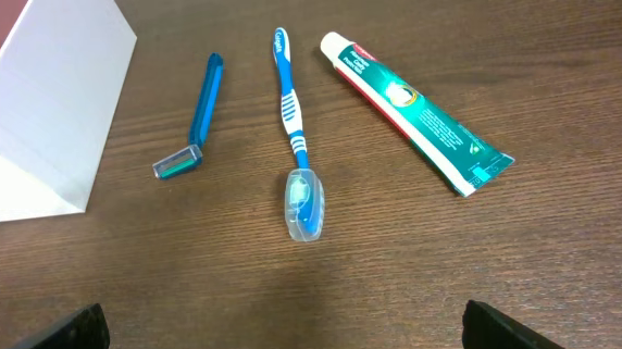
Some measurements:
> An arrow drawn on the photo from the white cap located at (334, 42) to the toothpaste tube points which way horizontally, left or right?
Right
> Sweeping upward from the bottom border of the picture, would the toothpaste tube be reached before the white cap located at (334, 42)?
Yes
> If pixels are streamed from the bottom row upward, does the toothpaste tube arrive before the white cap located at (334, 42)?
Yes
> If the toothpaste tube and the white cap located at (334, 42) were accidentally swapped, on which side of the white cap located at (334, 42) would the toothpaste tube then be, left or right?
Left
